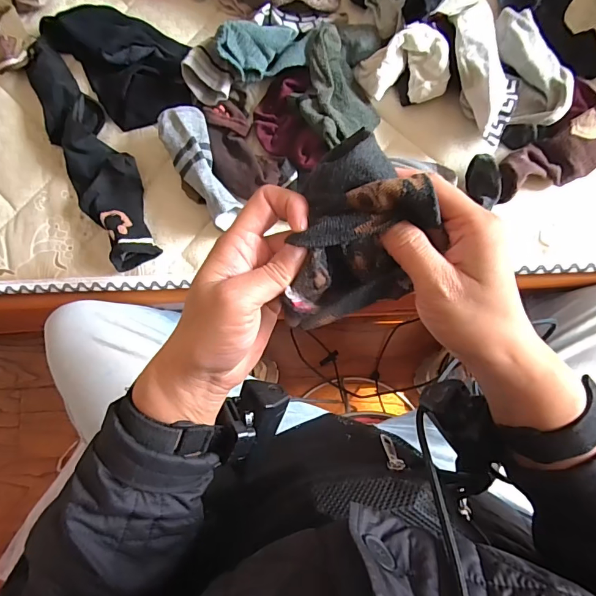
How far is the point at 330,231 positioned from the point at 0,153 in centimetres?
56.6

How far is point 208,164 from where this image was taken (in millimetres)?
513

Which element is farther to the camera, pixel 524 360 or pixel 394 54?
pixel 394 54

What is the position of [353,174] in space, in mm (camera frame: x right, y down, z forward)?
(30, -66, 226)

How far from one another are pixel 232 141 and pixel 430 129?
257 mm

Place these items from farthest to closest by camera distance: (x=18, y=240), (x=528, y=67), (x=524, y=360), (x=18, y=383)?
1. (x=18, y=383)
2. (x=18, y=240)
3. (x=528, y=67)
4. (x=524, y=360)

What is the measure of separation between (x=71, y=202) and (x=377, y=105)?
16.73 inches

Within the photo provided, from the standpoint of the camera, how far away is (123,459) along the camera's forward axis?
26.1 cm

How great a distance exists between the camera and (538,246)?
0.525 meters

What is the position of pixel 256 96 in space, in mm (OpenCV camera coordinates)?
(-56, -271, 566)

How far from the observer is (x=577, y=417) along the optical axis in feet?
0.798

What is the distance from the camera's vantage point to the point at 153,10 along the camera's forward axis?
1.919ft

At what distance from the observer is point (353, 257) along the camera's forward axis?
246mm

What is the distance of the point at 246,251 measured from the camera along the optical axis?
0.804 feet

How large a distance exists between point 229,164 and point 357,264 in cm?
34.7

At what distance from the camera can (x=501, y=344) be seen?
229 millimetres

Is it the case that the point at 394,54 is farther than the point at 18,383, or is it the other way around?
the point at 18,383

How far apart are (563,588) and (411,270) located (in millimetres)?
177

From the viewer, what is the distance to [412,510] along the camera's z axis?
28.4cm

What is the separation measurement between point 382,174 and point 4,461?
1179 millimetres

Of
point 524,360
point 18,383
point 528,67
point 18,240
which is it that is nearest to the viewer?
point 524,360

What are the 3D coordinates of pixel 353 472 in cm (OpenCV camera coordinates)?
(4.2, 13.0, 31.4)

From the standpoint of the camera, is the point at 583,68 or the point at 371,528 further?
the point at 583,68
